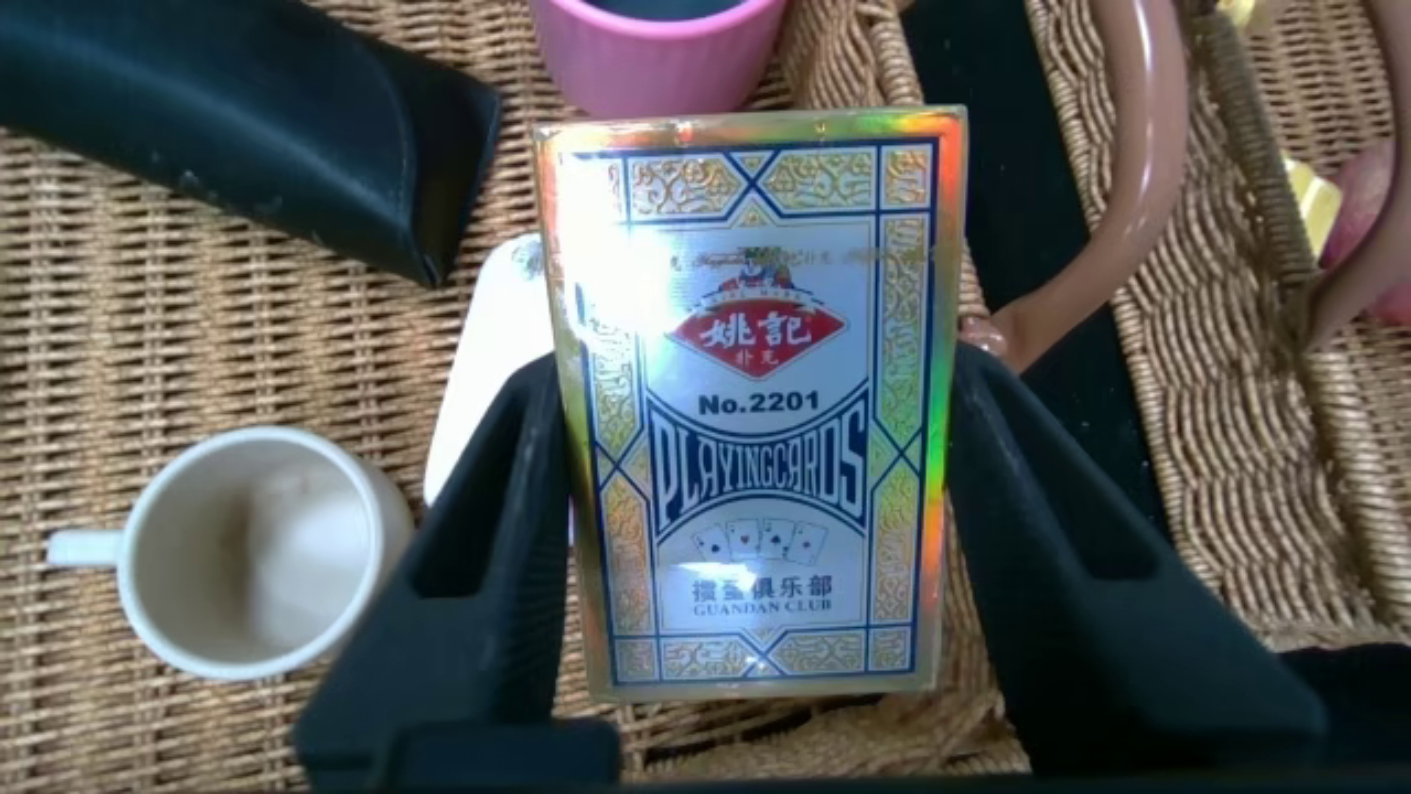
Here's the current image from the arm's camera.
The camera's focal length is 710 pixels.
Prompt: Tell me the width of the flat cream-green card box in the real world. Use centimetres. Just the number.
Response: 6

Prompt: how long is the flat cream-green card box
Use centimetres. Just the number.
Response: 9

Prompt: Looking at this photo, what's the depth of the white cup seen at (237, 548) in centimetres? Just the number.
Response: 19

